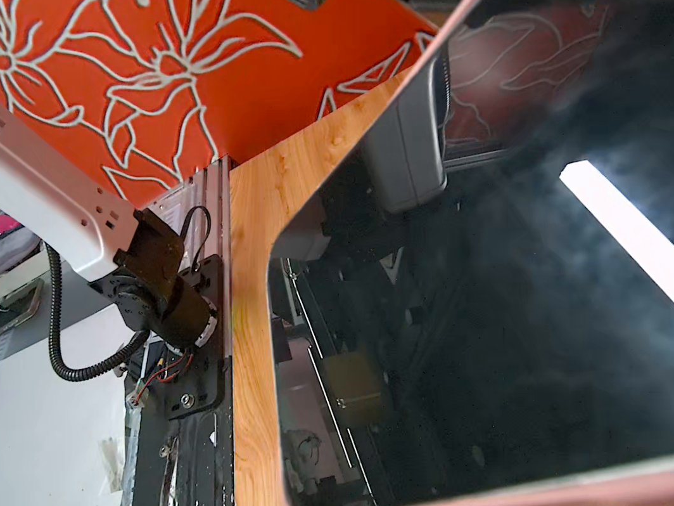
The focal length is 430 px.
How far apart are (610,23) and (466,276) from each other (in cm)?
3.7

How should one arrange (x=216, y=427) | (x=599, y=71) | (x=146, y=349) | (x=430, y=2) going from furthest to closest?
1. (x=146, y=349)
2. (x=216, y=427)
3. (x=430, y=2)
4. (x=599, y=71)

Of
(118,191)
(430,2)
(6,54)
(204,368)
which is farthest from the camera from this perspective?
(118,191)

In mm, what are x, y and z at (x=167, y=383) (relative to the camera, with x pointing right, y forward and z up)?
(-186, 432, -134)

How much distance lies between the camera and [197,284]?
50.3 cm

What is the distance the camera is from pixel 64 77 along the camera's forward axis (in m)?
0.556

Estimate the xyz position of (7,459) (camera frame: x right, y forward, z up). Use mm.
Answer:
(-431, 468, -253)

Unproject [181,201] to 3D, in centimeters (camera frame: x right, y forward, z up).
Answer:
(-25.3, 65.9, 7.7)

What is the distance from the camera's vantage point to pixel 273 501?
0.324 metres

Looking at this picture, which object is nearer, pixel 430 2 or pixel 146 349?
pixel 430 2

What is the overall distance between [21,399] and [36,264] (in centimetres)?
28.4

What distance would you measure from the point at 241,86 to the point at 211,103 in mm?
51

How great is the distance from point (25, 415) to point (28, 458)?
0.077 m

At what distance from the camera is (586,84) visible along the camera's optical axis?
72mm

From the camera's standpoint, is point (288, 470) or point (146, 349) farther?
point (146, 349)

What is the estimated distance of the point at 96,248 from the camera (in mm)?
328

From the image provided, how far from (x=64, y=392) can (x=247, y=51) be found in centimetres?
50.2

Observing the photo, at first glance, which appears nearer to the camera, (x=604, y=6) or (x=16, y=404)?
(x=604, y=6)

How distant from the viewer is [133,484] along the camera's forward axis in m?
0.377

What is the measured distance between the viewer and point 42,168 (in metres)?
0.299

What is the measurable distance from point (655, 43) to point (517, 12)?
0.022m

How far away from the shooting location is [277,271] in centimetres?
11.9

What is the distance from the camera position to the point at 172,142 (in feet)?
2.150
